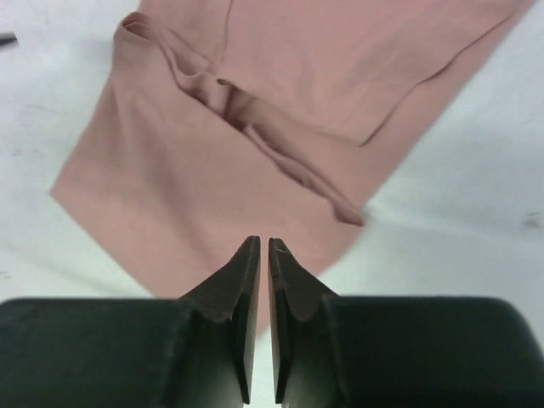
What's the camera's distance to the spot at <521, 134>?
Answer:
around 7.9in
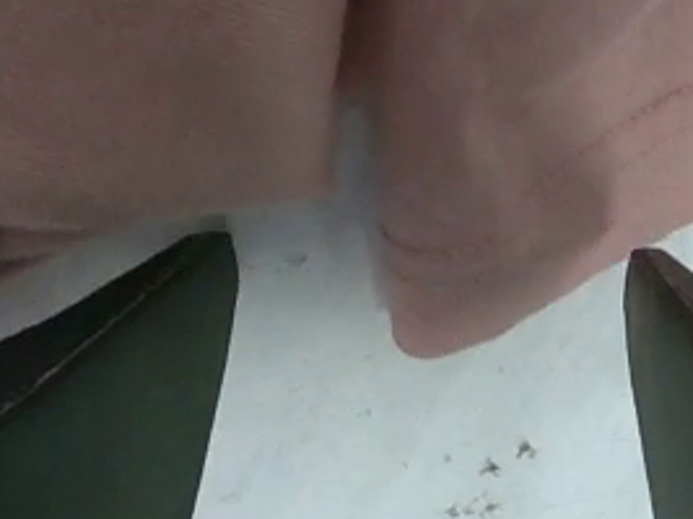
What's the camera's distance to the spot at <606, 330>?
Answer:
around 7.1in
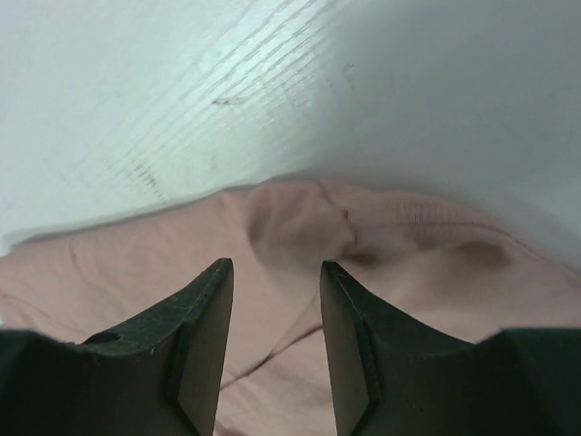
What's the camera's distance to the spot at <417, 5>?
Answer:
around 4.1in
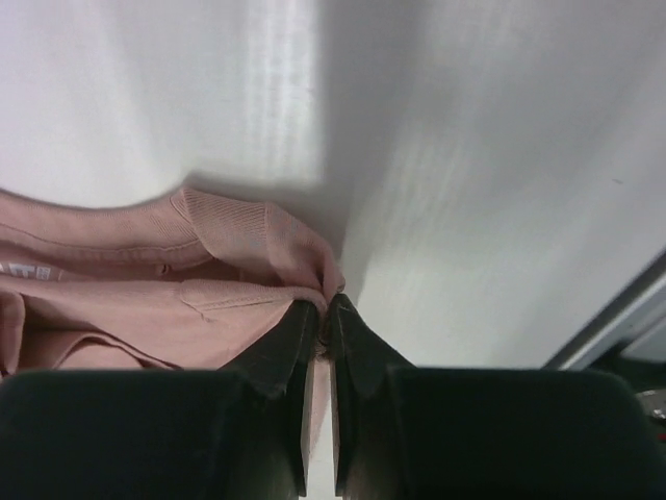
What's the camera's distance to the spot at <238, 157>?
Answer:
around 5.0in
